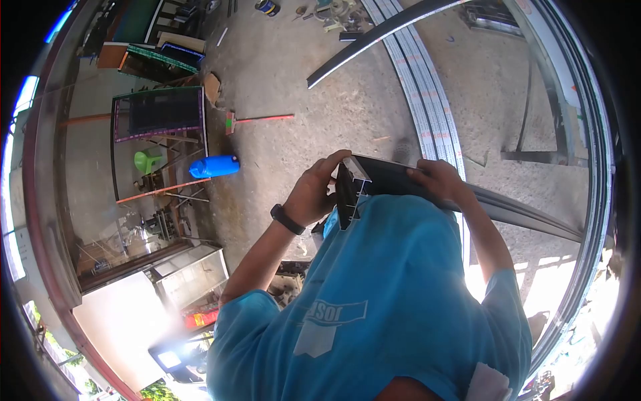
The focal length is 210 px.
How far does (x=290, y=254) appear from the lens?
72.24 inches

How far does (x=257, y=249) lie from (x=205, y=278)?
242.8 centimetres

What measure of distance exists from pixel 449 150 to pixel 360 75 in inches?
31.46

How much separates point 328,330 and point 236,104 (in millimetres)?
2132

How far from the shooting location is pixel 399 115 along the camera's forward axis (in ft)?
3.831

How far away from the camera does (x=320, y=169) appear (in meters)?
0.362

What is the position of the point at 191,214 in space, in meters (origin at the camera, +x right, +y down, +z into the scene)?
(-1.782, 0.120, 2.539)

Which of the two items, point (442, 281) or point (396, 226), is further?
point (396, 226)

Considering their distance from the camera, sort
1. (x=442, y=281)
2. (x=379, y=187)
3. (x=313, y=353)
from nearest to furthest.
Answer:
(x=313, y=353) → (x=442, y=281) → (x=379, y=187)

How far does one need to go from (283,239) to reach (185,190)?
8.960ft

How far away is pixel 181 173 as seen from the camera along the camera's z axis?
244.6cm

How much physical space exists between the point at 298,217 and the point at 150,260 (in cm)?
280.6

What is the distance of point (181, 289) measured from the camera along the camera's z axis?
188.3cm

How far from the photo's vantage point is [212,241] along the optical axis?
2444mm

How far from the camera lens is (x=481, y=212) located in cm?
30.8

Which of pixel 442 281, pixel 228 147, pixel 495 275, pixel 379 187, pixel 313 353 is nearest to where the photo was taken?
pixel 313 353

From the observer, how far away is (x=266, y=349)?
179 millimetres

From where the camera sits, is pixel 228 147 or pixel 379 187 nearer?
pixel 379 187

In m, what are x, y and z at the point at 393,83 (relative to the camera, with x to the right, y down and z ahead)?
(0.522, -0.826, 1.136)

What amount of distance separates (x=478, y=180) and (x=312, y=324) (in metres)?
1.411

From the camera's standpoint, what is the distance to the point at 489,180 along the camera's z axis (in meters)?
0.980

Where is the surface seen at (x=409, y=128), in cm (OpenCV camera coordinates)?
(59.1, -49.6, 114.5)
